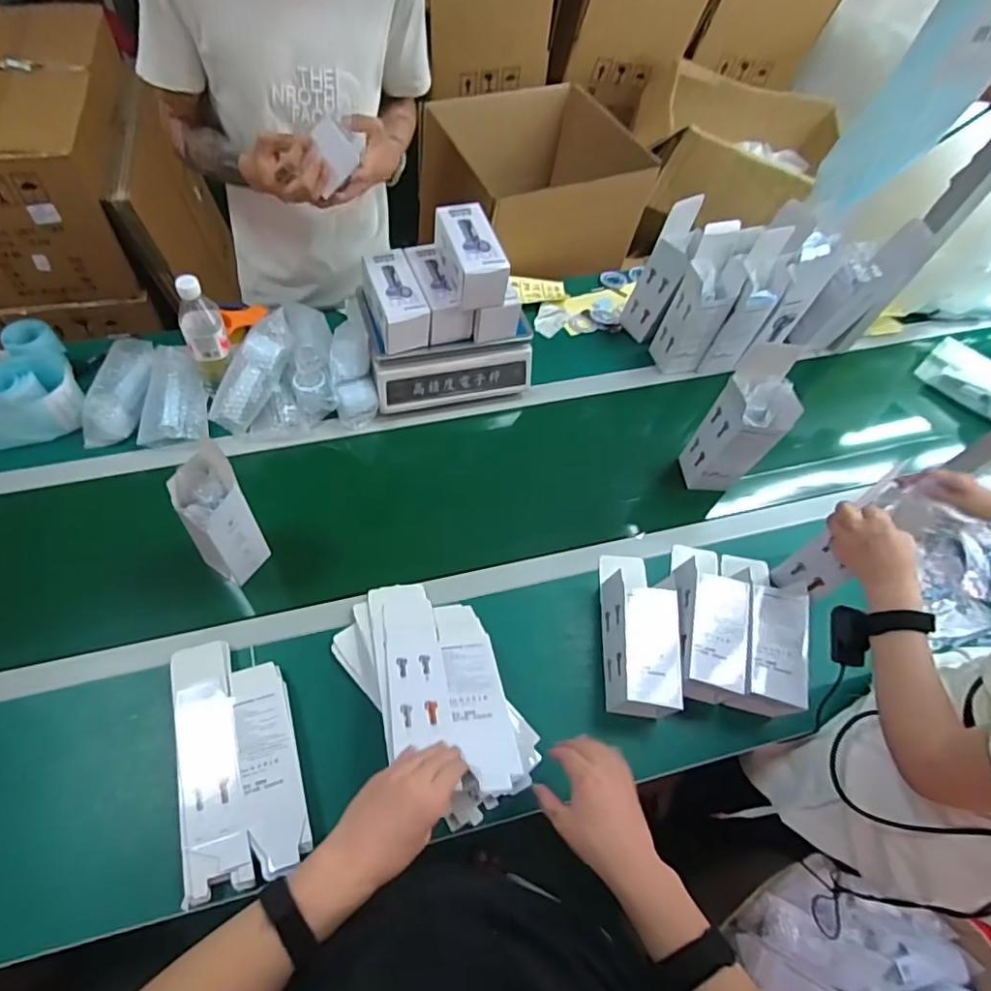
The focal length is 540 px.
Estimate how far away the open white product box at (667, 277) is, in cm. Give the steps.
Endpoints: (701, 193), (632, 337)
Physical size ≈ 30.3 cm
Size in pixels = √((701 − 632)² + (337 − 193)²) = 160 px
Distance = focal length × physical size / size in pixels = 540 × 30.3 / 160 = 102.3 cm
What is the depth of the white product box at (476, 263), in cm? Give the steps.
Endpoints: (451, 205), (494, 306)
Physical size ≈ 17.4 cm
Size in pixels = √((494 − 451)² + (306 − 205)²) = 110 px
Distance = focal length × physical size / size in pixels = 540 × 17.4 / 110 = 85.4 cm
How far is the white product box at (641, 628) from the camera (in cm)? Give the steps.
Endpoints: (637, 558), (644, 717)
Physical size ≈ 22.5 cm
Size in pixels = √((644 − 637)² + (717 − 558)²) = 159 px
Distance = focal length × physical size / size in pixels = 540 × 22.5 / 159 = 76.4 cm
